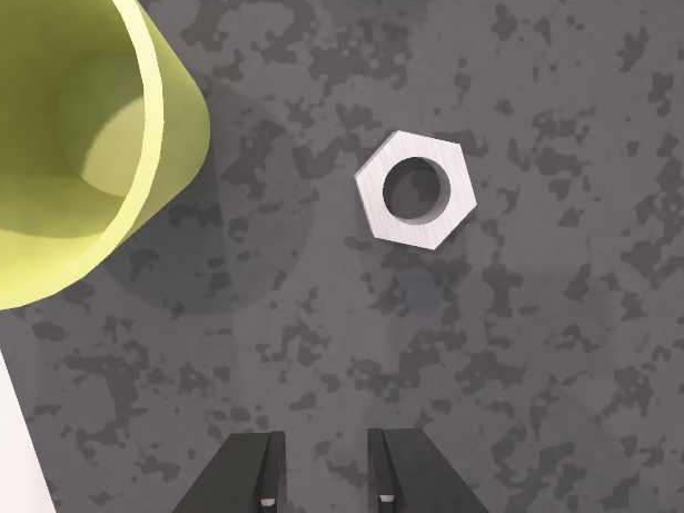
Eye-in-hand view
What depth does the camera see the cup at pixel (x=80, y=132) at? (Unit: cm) 18.2
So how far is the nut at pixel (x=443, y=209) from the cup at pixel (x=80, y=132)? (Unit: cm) 11.4
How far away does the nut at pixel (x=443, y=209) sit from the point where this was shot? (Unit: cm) 17.7
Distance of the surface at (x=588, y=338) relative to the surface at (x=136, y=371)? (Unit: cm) 15.5
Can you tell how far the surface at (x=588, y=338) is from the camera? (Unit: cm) 20.1
